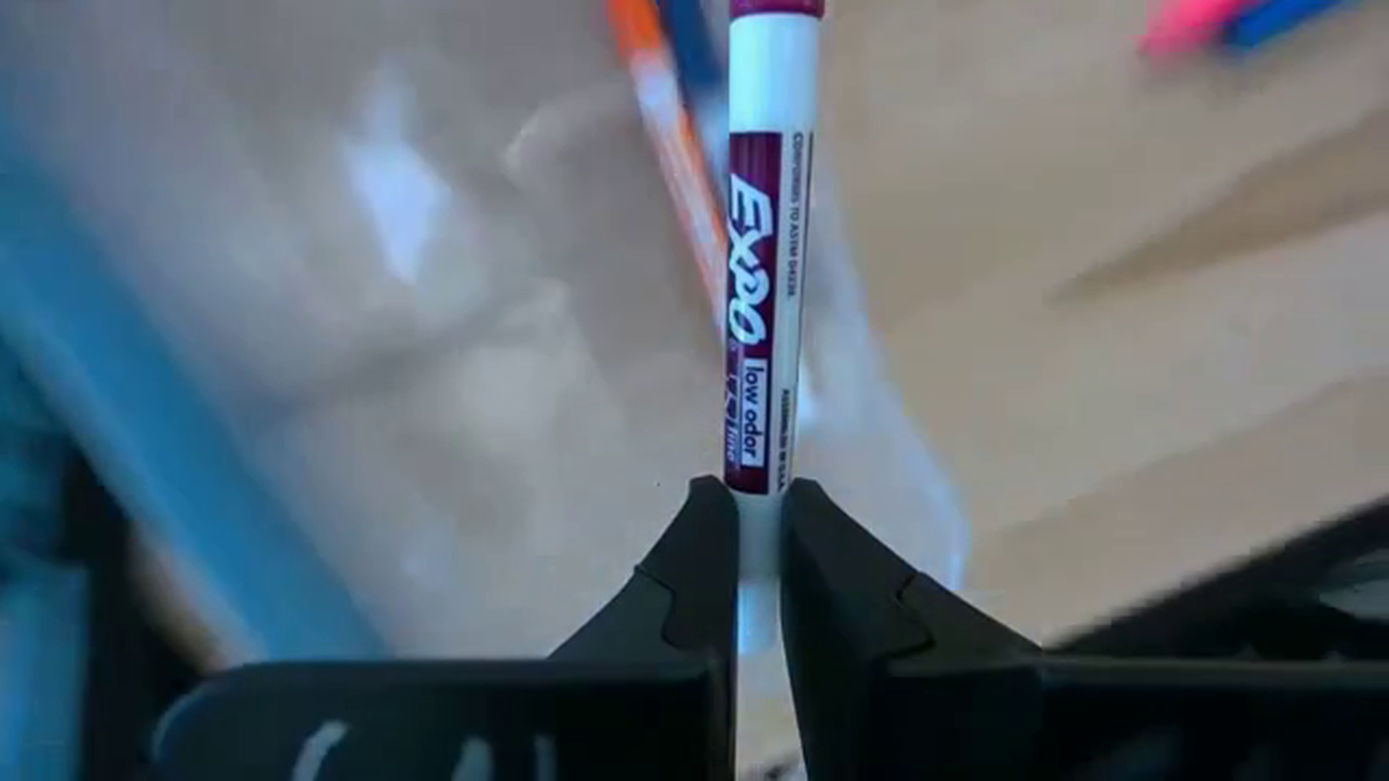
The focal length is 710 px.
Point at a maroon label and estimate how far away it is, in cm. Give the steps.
Pixel: (754, 148)
Edge pixels: (748, 491), (755, 133)
Span in pixels = sqrt((755 - 748)^2 + (491 - 133)^2) = 358 px
True span: about 4.6 cm
Distance = focal length * true span / span in pixels = 710 * 4.6 / 358 = 9.1 cm
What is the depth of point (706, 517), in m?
0.09
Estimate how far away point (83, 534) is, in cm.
19.9
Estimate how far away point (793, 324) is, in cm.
9.1
